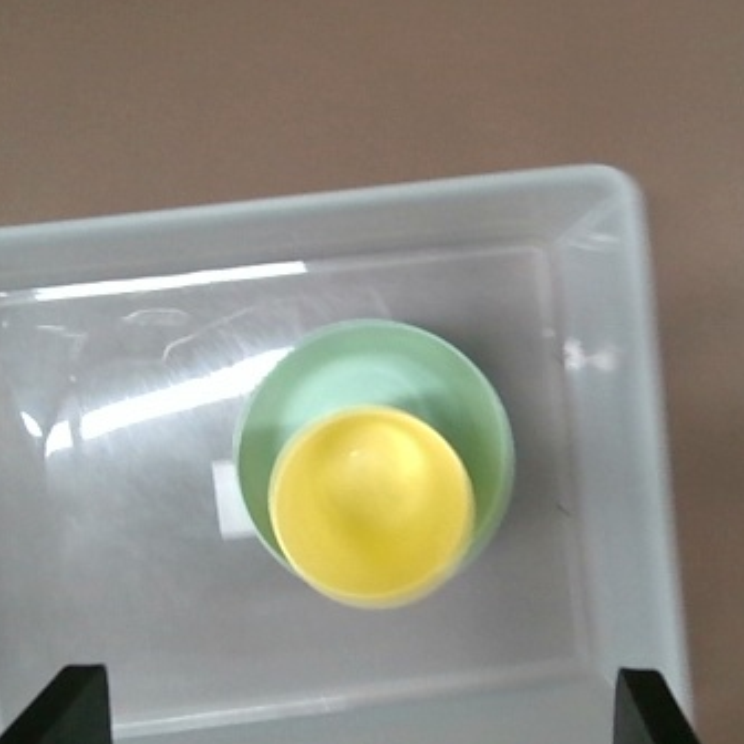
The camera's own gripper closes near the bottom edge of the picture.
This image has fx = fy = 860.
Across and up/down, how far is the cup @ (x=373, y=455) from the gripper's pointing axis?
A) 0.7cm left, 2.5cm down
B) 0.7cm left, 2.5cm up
B
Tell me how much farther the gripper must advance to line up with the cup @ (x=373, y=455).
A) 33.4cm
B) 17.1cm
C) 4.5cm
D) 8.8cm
B
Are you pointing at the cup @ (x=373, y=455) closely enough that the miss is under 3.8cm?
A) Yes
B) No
A
